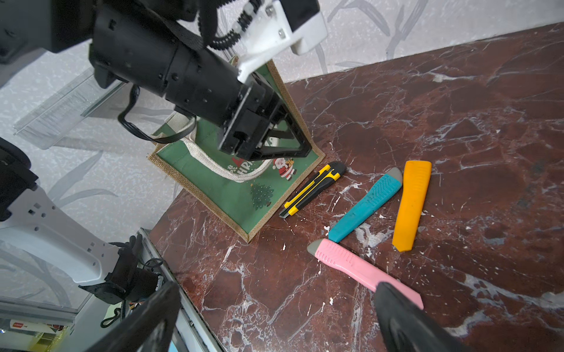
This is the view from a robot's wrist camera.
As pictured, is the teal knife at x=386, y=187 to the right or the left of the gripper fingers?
Right
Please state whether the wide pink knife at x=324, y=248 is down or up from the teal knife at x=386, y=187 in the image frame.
Down
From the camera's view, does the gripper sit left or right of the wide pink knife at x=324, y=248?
Left
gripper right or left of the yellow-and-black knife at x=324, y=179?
Left
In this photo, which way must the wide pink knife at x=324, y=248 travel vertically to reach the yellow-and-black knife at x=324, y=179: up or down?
Up
